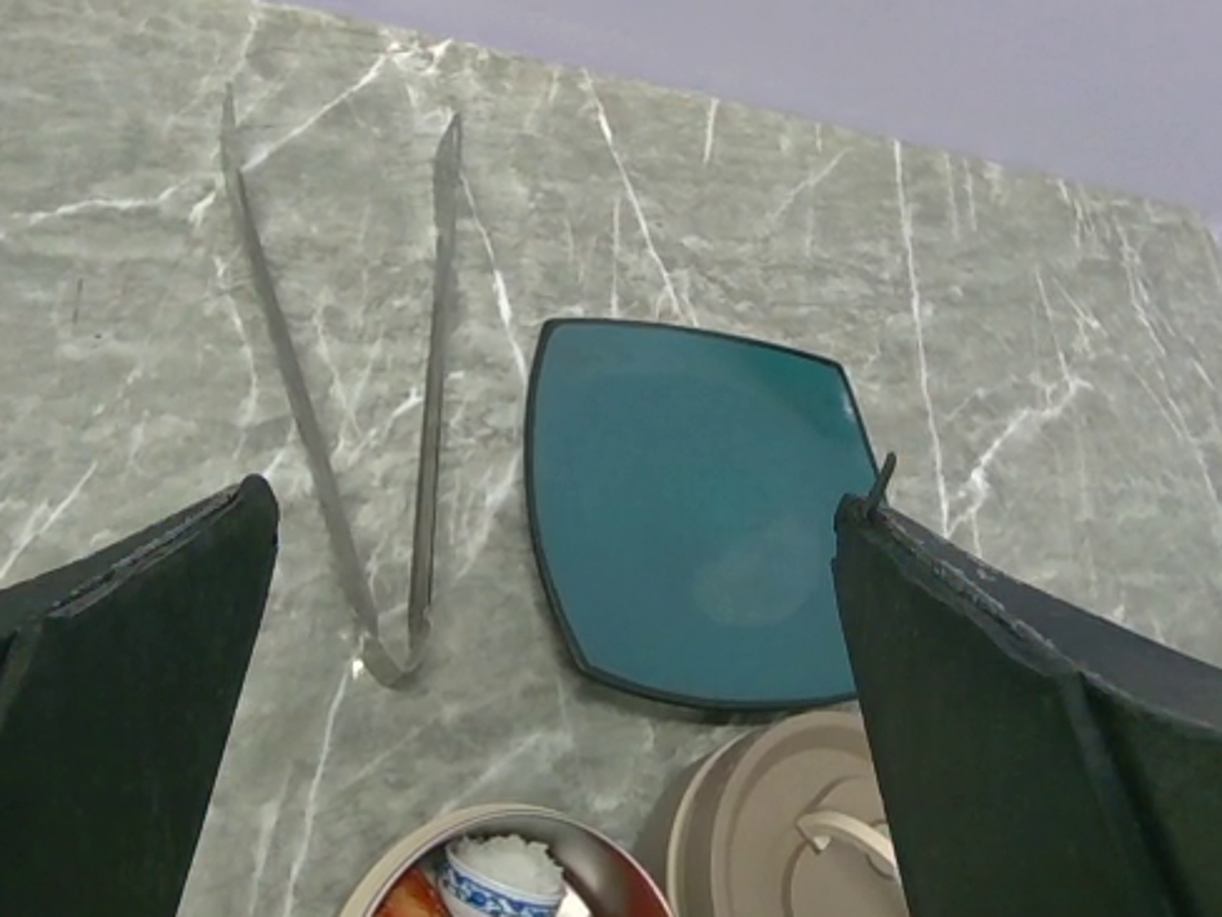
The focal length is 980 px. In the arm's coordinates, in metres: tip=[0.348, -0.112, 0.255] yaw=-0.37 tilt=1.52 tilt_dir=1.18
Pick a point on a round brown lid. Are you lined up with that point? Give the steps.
Round brown lid: at (797, 900)
Where the gripper would land if lowered vertically: (298, 831)
Error right in the image ≈ 0.152 m
Error up in the image ≈ -0.019 m
Image right, in the arm's axes = (cos(yaw), sin(yaw)) = (cos(-0.37), sin(-0.37)) = (0.932, -0.362)
Image up, in the arm's axes = (-sin(yaw), cos(yaw)) = (0.362, 0.932)
Move = error right * image right + error up * image up = 0.152 * (0.932, -0.362) + (-0.019) * (0.362, 0.932) = (0.135, -0.073) m
New position = tip + move = (0.348, -0.112) + (0.135, -0.073) = (0.483, -0.185) m
Length of the move = sqrt(0.135^2 + (-0.073)^2) = 0.153 m
Lined up (within 0.02 m)? 0.153 >= 0.02, so no
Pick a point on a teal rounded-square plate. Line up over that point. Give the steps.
Teal rounded-square plate: at (697, 457)
Where the gripper would land if lowered vertically: (298, 831)
Error right in the image ≈ 0.148 m
Error up in the image ≈ 0.174 m
Image right, in the arm's axes = (cos(yaw), sin(yaw)) = (cos(-0.37), sin(-0.37)) = (0.932, -0.362)
Image up, in the arm's axes = (-sin(yaw), cos(yaw)) = (0.362, 0.932)
Move = error right * image right + error up * image up = 0.148 * (0.932, -0.362) + 0.174 * (0.362, 0.932) = (0.201, 0.109) m
New position = tip + move = (0.348, -0.112) + (0.201, 0.109) = (0.549, -0.003) m
Length of the move = sqrt(0.201^2 + 0.109^2) = 0.229 m
Already lined up (within 0.02 m)? 0.229 >= 0.02, so no
